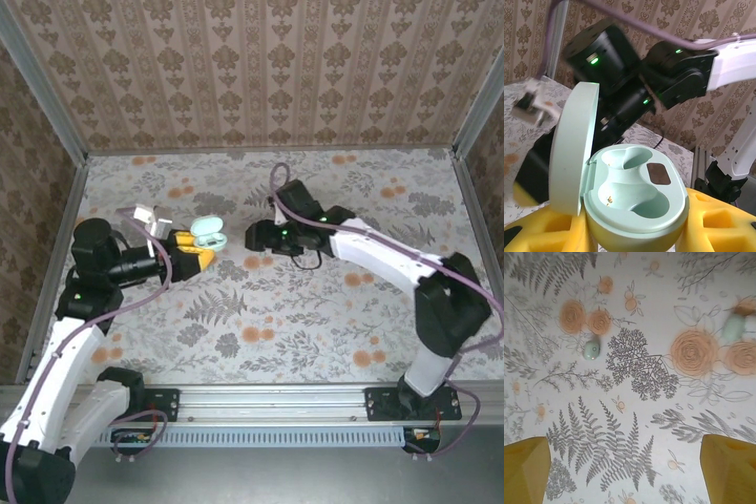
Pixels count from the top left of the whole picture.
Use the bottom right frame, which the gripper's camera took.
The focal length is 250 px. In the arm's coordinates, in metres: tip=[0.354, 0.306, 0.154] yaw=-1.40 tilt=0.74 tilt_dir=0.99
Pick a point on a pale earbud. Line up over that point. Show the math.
Pale earbud: pixel (591, 348)
Going straight down, the gripper lands at: (715, 398)
Gap right in the picture ≈ -0.125 m
Gap up in the picture ≈ 0.046 m
Picture right, in the arm's axes = (cos(yaw), sin(yaw)) = (cos(-1.40), sin(-1.40)) = (0.170, -0.985)
Picture up, in the arm's axes = (-sin(yaw), cos(yaw)) = (0.985, 0.170)
Move = gap right · picture right + gap up · picture up = -0.125 · (0.170, -0.985) + 0.046 · (0.985, 0.170) = (0.024, 0.131) m
Target = tip + move = (0.354, 0.306) + (0.024, 0.131) = (0.378, 0.437) m
Distance to move = √(0.024² + 0.131²) = 0.133 m
Lined up before moving (within 0.02 m)? 0.133 ≥ 0.02, so no
